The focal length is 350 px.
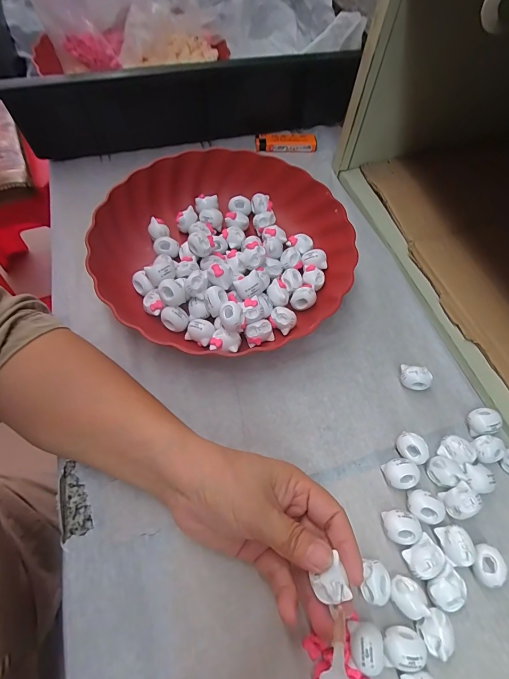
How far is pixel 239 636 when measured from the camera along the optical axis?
0.759 feet

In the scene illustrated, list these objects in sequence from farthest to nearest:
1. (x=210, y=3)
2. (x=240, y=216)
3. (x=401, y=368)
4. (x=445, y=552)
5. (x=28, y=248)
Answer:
(x=28, y=248) > (x=210, y=3) > (x=240, y=216) > (x=401, y=368) > (x=445, y=552)

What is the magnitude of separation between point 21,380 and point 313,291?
0.252 meters

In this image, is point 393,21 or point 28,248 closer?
point 393,21

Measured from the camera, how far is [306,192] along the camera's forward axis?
392 millimetres

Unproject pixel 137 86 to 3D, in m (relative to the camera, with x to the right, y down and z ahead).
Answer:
(-0.132, -0.285, 0.395)

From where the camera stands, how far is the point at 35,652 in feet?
1.048

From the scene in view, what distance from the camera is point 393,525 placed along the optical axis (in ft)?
0.830

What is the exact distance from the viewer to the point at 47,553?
375 mm

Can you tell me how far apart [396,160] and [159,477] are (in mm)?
463

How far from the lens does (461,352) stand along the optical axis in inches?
13.24

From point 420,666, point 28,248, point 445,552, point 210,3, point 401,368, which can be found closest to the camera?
point 420,666

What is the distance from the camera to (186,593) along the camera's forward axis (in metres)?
0.239

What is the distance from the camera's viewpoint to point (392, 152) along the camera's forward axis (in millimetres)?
450

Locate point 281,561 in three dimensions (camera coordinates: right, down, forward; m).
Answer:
(0.017, 0.141, 0.223)

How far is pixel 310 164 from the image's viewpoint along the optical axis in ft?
1.517

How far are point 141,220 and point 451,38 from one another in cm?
36.4

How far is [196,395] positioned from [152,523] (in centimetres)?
10.1

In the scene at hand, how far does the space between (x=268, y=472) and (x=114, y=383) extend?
0.133m

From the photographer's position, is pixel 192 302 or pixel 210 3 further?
pixel 210 3

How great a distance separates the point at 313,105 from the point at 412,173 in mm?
163

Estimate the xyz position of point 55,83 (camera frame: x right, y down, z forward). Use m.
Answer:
(-0.208, -0.267, 0.367)

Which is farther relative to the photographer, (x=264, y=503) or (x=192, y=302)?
(x=192, y=302)
